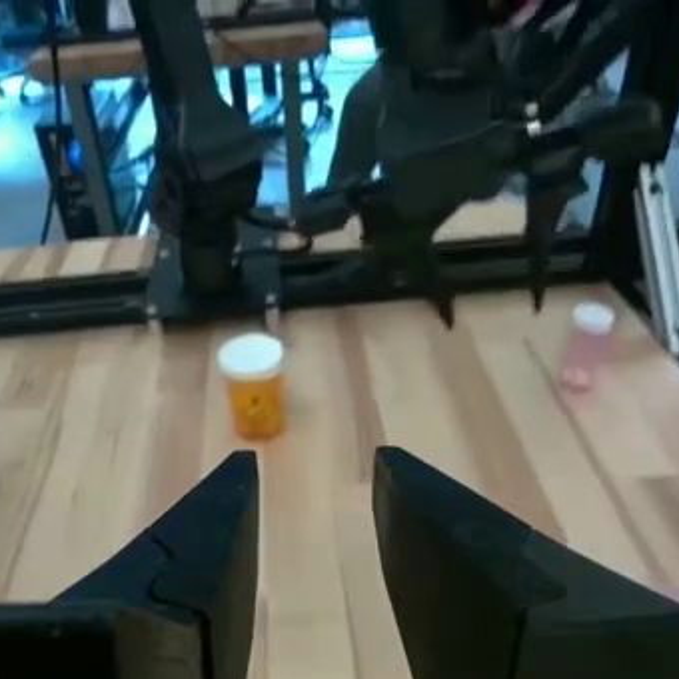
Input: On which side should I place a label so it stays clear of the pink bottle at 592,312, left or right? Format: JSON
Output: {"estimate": "left"}
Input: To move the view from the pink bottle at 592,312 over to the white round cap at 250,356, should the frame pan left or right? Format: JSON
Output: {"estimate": "left"}
